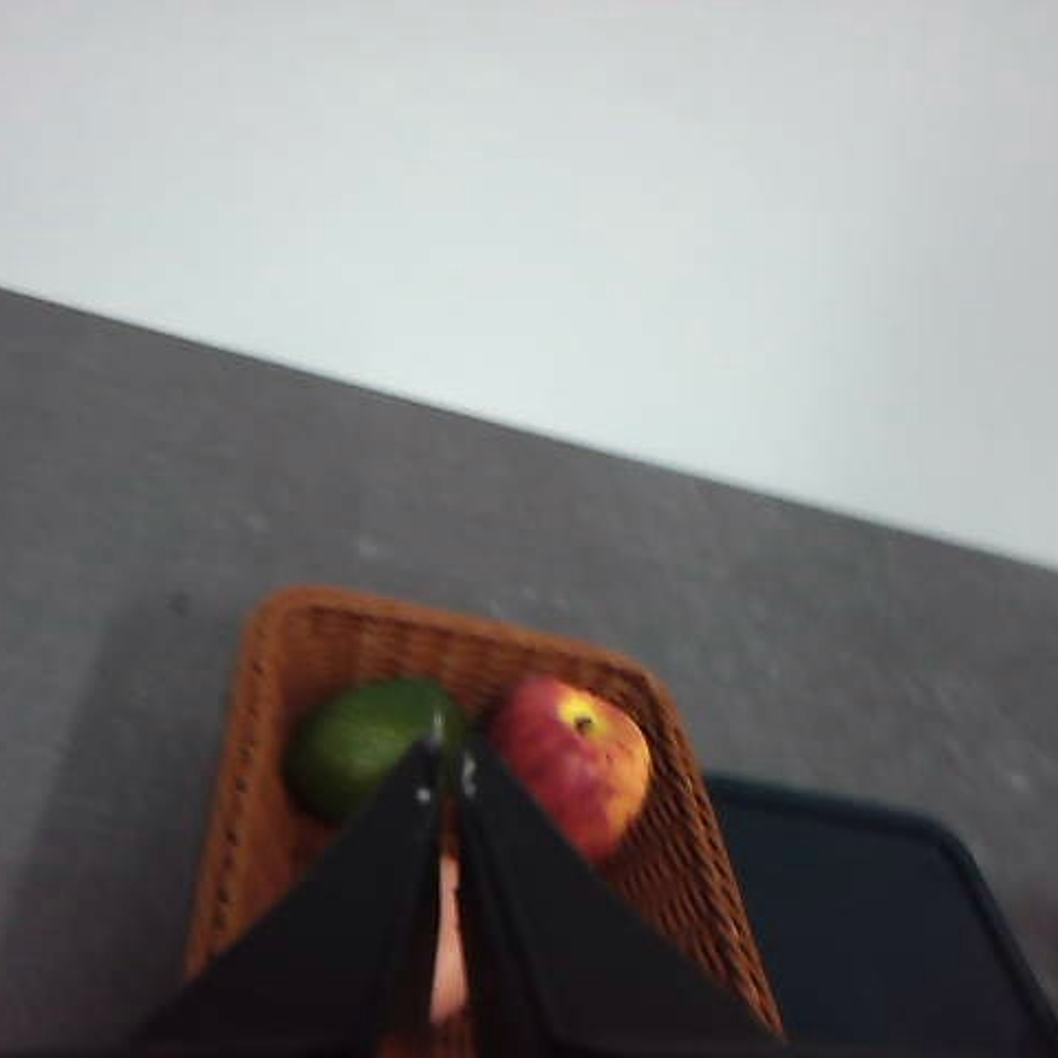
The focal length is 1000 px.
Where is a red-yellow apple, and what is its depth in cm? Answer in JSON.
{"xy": [574, 757], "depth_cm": 38.7}
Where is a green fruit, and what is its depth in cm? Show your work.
Pixel: (366, 743)
Opposite edges: (289, 792), (438, 683)
Apparent span = √((438 − 289)² + (792 − 683)²) = 185 px
True span ≈ 7.3 cm
Depth = focal length × true span / apparent span = 1000 × 7.3 / 185 = 39.5 cm
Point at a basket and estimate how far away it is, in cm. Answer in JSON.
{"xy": [278, 752], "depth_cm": 39.2}
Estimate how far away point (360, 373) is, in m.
0.747
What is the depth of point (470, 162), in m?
0.661
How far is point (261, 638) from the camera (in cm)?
40.6
